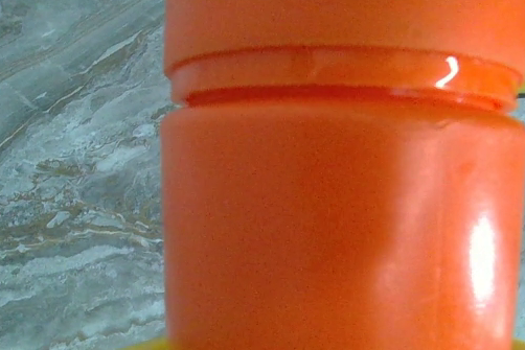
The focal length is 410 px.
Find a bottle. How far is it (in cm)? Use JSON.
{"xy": [345, 259], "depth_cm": 4.9}
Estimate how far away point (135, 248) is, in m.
0.294
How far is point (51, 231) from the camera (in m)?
0.288
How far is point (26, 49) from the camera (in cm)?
35.1
